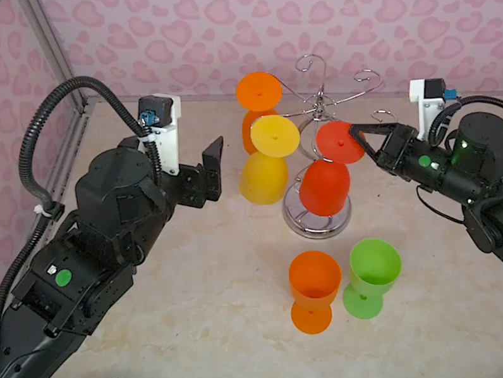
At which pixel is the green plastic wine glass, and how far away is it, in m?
(375, 263), 0.824 m
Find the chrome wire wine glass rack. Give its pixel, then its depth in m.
(308, 113), 0.766 m
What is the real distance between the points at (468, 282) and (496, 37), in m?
0.583
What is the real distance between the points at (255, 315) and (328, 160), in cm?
37.7
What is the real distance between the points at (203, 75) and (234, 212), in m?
0.388
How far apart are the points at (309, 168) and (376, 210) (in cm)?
30.4
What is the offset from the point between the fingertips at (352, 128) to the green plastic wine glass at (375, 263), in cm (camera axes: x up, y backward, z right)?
-23.2, -11.3, 5.7
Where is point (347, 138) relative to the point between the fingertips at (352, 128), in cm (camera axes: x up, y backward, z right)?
-1.4, 0.8, -0.9
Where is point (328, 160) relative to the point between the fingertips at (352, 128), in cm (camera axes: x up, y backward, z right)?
-4.6, 3.2, -3.9
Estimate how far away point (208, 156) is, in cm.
56.6
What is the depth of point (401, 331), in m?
0.857
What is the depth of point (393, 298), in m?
0.890
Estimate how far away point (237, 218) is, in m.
1.008
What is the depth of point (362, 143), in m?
0.688
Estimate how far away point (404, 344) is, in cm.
84.4
